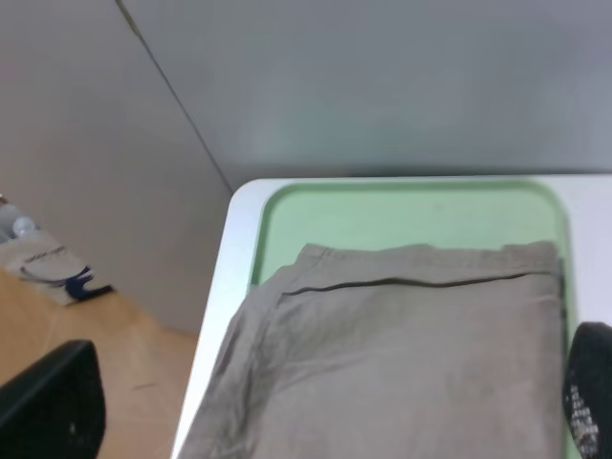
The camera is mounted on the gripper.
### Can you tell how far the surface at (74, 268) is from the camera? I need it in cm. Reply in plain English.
The z-distance from the camera to the surface at (74, 268) is 130.2 cm.

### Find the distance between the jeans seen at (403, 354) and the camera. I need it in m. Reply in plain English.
Relative to the camera, the jeans seen at (403, 354) sits at a depth of 0.445 m.

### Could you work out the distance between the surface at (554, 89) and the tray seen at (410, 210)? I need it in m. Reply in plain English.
The vector from the surface at (554, 89) to the tray seen at (410, 210) has a length of 0.151 m.

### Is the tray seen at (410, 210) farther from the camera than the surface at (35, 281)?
No.

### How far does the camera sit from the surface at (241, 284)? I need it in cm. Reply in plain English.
Looking through the camera, the surface at (241, 284) is about 51.5 cm away.

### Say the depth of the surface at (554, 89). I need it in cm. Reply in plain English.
Relative to the camera, the surface at (554, 89) sits at a depth of 43.3 cm.

